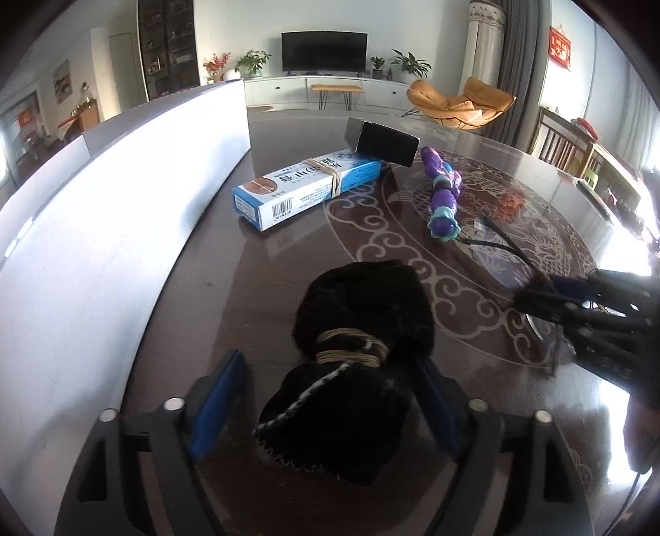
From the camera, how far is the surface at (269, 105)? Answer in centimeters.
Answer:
Approx. 232 cm
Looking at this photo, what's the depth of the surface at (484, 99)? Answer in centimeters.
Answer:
Approx. 146 cm
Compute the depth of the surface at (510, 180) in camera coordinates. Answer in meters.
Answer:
Approx. 0.29 m
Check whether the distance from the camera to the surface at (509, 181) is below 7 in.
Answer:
No
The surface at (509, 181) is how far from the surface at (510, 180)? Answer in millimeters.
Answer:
Approx. 8 mm
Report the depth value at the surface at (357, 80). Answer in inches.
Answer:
Approx. 81 in
